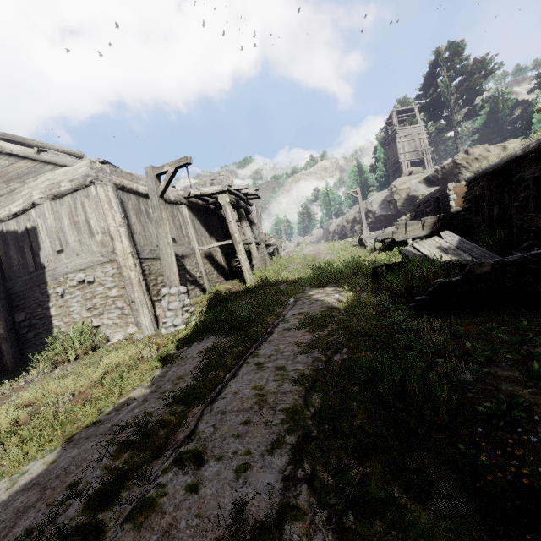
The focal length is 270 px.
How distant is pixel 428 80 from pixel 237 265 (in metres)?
35.6

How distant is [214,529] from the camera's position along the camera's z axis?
6.13ft

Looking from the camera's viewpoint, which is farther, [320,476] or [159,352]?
[159,352]

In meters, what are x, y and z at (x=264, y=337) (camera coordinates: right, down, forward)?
(-0.13, 1.34, 5.39)

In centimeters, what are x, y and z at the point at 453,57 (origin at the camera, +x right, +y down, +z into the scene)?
(2141, -2487, 3164)

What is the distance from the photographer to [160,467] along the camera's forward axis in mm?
2602

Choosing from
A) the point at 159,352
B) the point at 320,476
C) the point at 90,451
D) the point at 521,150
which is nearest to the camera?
the point at 320,476

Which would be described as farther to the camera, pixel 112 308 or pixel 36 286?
pixel 36 286

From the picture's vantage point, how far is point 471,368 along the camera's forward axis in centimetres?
307

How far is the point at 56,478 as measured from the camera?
2.71 meters

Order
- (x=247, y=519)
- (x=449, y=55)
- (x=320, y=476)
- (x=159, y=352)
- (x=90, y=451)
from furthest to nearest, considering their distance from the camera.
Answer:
(x=449, y=55) > (x=159, y=352) > (x=90, y=451) > (x=320, y=476) > (x=247, y=519)

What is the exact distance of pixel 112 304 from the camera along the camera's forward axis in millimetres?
8328

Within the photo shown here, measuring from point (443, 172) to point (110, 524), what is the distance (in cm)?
2655

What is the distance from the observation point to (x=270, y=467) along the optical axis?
7.42 ft

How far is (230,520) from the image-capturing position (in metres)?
1.90

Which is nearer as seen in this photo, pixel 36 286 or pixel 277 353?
pixel 277 353

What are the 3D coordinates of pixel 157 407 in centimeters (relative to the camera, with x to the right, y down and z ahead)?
(-153, 185, 366)

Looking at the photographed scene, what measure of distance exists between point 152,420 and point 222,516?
1887mm

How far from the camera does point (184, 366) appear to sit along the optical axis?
189 inches

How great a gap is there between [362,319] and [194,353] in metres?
3.33

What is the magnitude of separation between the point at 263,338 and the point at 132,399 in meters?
2.43

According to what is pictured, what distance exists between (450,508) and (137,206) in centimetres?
1070

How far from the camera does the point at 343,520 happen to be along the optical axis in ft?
5.87
